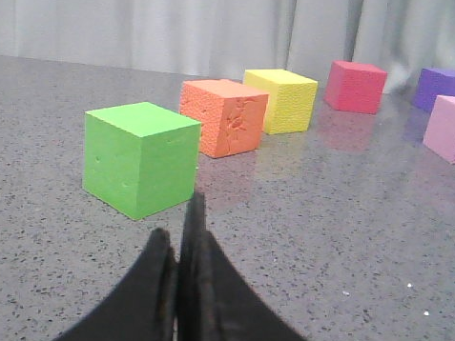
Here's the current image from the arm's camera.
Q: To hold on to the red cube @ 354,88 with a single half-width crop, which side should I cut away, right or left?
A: Left
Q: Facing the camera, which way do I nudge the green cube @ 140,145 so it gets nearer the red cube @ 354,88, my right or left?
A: Left
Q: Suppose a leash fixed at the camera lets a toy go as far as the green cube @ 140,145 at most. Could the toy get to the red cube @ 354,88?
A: No
